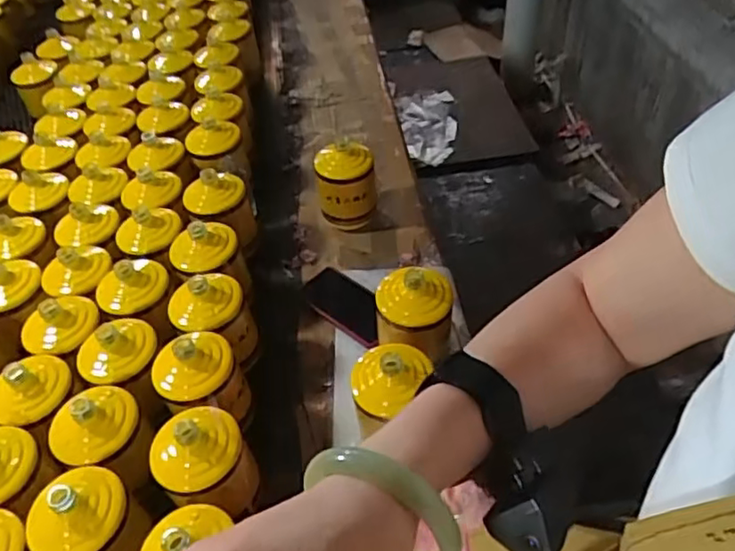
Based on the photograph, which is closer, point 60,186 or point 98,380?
point 98,380

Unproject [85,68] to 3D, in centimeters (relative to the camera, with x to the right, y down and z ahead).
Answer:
(-58.0, -42.6, 125.4)

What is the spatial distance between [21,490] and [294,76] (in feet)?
3.752

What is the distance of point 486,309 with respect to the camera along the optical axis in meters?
2.160

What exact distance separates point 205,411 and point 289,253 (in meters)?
0.434

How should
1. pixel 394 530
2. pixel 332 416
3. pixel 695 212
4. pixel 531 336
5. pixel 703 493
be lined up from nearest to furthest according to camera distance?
pixel 703 493, pixel 394 530, pixel 695 212, pixel 531 336, pixel 332 416

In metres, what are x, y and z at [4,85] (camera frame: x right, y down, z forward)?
(-0.880, -0.459, 1.475)

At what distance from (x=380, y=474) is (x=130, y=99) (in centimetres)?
113.5

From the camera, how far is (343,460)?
0.267 m

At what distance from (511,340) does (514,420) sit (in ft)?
0.163

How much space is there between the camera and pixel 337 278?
40.02 inches

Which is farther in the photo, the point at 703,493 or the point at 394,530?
the point at 394,530

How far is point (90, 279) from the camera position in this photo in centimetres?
87.4

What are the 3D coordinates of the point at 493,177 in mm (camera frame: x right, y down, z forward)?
(493, -385, 2432)

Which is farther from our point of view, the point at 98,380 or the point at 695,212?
the point at 98,380

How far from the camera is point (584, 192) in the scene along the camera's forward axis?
2.723m

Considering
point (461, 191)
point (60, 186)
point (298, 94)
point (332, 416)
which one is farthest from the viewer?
point (461, 191)

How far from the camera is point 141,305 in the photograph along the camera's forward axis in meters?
0.817

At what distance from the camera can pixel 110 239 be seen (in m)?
0.918

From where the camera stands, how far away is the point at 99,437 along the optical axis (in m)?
0.677

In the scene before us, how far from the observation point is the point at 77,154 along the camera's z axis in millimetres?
1090

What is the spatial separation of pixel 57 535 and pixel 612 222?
2382mm

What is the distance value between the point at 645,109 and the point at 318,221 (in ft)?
6.745
